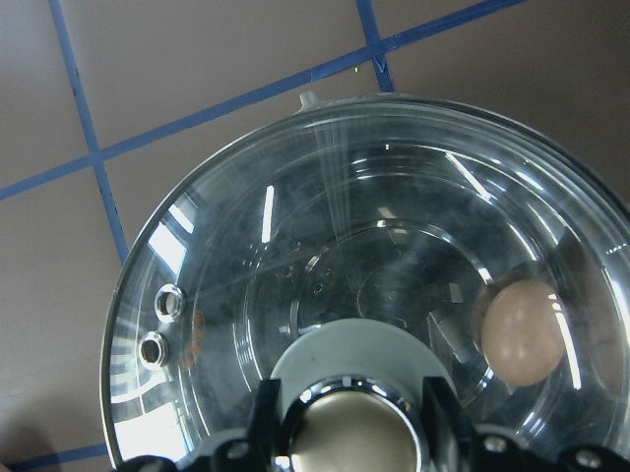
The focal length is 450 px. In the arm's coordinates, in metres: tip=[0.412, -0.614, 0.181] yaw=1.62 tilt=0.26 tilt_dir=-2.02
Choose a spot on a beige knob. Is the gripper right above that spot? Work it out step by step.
Beige knob: pixel (350, 433)
Going straight down, the gripper lands at: (351, 403)
Gap right in the image ≈ 0.003 m
Gap up in the image ≈ -0.001 m
Image right, in the arm's axes = (cos(yaw), sin(yaw)) = (cos(1.62), sin(1.62)) = (-0.049, 0.999)
Image up, in the arm's axes = (-sin(yaw), cos(yaw)) = (-0.999, -0.049)
Move = gap right · image right + gap up · image up = 0.003 · (-0.049, 0.999) + (-0.001) · (-0.999, -0.049) = (0.001, 0.003) m
Target = tip + move = (0.412, -0.614) + (0.001, 0.003) = (0.413, -0.611) m
Length of the move = √(0.001² + 0.003²) = 0.003 m
Lined up (within 0.02 m)? 0.003 < 0.02, so yes
